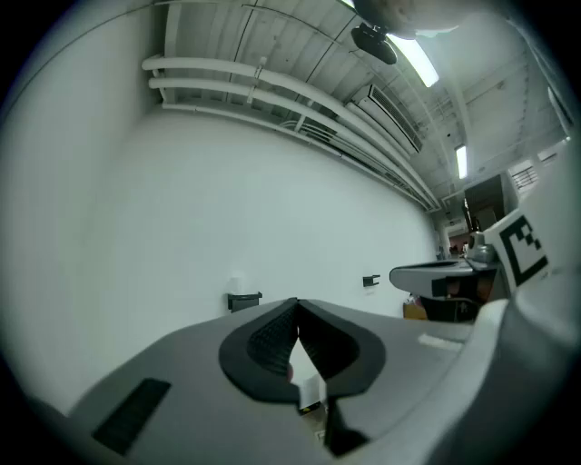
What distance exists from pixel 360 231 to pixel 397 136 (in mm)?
1275

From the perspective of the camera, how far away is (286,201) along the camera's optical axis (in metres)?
1.02

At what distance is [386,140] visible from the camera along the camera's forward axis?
1.21 metres

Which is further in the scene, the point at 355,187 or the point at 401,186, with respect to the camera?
the point at 401,186

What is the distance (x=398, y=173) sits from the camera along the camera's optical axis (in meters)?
1.66

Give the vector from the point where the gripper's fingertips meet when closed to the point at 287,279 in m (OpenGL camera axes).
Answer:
(-0.031, -0.247, -0.735)

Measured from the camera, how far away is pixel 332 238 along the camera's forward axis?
1.11 metres

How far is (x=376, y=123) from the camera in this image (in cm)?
106.9

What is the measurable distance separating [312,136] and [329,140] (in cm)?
20.5

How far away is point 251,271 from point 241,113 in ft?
5.03

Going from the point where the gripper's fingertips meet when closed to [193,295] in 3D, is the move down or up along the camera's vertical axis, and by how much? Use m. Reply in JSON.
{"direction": "down", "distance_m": 0.278}

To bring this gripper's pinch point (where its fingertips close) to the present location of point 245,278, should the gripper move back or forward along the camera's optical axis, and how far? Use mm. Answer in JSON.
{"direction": "forward", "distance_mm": 628}

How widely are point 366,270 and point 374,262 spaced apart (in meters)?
0.18

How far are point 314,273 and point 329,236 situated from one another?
0.34m

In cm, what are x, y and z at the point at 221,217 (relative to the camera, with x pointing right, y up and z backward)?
(-41.6, 8.9, -77.4)

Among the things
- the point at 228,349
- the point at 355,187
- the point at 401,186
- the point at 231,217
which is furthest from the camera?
the point at 401,186

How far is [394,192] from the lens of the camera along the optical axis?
2114 millimetres

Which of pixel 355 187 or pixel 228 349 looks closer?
pixel 228 349

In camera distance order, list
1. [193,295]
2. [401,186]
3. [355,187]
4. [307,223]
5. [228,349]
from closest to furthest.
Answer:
[228,349], [193,295], [307,223], [355,187], [401,186]

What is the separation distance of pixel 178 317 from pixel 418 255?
10.531ft

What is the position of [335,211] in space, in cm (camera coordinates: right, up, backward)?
(41.0, 19.4, -122.2)

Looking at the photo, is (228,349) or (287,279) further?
(287,279)

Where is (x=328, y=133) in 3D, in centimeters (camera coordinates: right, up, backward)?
(39.4, 105.3, -124.5)

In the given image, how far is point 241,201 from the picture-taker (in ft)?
2.83

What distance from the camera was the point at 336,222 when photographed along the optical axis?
1.19 meters

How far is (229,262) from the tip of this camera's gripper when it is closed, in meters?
0.72

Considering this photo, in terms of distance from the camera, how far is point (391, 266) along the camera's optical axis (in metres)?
1.43
